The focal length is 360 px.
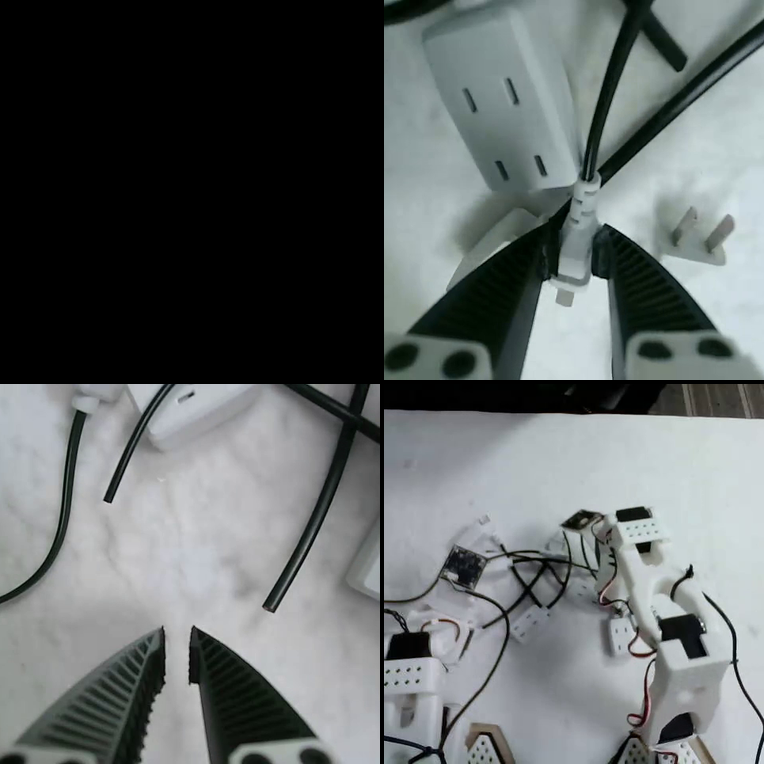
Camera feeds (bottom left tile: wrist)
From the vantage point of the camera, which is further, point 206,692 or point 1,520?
point 1,520

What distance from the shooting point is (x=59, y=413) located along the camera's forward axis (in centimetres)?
14.7

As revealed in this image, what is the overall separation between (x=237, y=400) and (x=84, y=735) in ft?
0.37

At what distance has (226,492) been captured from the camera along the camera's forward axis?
138mm

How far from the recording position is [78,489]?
147 mm

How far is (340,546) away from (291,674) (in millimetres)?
52

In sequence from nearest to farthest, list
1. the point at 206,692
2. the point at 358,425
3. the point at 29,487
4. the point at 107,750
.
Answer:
the point at 107,750
the point at 206,692
the point at 358,425
the point at 29,487

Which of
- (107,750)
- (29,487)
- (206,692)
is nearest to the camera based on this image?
(107,750)

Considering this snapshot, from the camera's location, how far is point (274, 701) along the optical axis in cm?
9.6

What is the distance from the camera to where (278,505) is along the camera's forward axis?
0.448 feet

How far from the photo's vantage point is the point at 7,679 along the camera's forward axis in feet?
0.52

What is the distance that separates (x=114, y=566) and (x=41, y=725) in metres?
0.07

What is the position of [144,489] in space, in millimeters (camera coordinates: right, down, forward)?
(-18, -34, 143)

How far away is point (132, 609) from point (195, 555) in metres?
0.03

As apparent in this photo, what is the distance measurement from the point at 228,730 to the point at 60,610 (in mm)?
93

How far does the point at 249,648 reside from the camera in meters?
0.14

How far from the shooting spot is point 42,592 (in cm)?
15.3

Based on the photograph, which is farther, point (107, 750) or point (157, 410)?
point (157, 410)

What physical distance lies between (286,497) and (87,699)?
97 millimetres

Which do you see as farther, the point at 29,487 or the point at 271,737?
the point at 29,487

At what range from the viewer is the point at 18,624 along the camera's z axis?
0.511 feet

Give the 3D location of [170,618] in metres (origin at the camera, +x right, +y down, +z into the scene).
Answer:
(-0.008, 0.018, 0.146)

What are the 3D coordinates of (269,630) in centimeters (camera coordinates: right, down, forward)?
(3.1, 2.2, 14.1)
